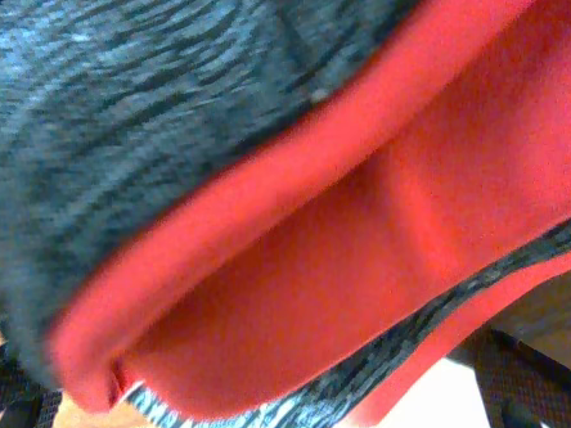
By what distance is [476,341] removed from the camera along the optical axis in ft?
0.323

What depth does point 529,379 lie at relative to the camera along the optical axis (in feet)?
0.260

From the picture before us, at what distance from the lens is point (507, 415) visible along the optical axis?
0.087 metres

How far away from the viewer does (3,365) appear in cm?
7.3

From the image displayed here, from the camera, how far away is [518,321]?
9.4 cm

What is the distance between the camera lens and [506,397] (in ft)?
0.286

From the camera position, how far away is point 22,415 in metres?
0.081

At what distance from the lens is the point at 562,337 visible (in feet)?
0.301

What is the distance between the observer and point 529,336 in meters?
0.094
